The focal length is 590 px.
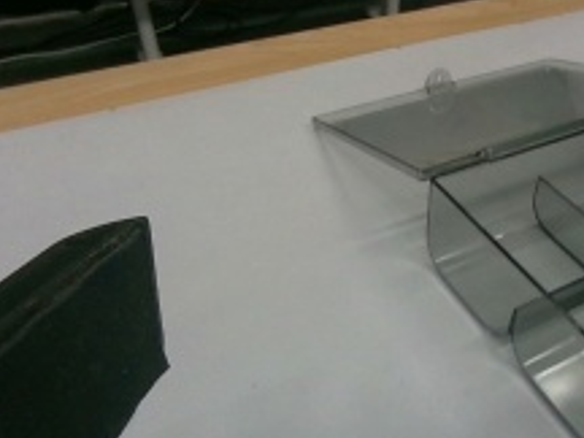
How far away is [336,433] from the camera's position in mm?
201

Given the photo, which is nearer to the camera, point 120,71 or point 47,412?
point 47,412

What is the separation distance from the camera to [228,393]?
21.8cm

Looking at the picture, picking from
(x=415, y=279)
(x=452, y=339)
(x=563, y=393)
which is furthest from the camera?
(x=415, y=279)

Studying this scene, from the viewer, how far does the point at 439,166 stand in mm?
242

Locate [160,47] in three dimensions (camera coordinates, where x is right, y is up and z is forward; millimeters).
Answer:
(-386, 522, 1870)

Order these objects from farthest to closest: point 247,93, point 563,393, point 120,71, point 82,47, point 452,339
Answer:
point 82,47 → point 120,71 → point 247,93 → point 452,339 → point 563,393

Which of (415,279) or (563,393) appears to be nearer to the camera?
(563,393)

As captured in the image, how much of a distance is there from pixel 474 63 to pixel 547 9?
182 millimetres

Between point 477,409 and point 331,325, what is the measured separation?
66 millimetres

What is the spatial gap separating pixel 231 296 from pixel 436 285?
87 millimetres

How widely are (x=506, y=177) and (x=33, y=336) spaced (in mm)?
224

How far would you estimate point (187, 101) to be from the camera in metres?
0.378

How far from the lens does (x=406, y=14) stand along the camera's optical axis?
51.8cm

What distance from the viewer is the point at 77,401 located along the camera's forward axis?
7.4 cm

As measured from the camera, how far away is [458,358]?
0.219 metres

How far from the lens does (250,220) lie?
0.948ft

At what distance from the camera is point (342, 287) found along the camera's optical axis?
25.2 cm

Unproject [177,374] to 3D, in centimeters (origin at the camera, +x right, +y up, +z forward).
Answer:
(-4.1, -5.8, 22.7)

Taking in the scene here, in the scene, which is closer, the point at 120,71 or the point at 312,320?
the point at 312,320

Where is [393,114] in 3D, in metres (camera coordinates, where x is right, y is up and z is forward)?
(0.061, 0.062, 0.343)

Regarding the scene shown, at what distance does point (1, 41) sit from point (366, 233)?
1.980 metres
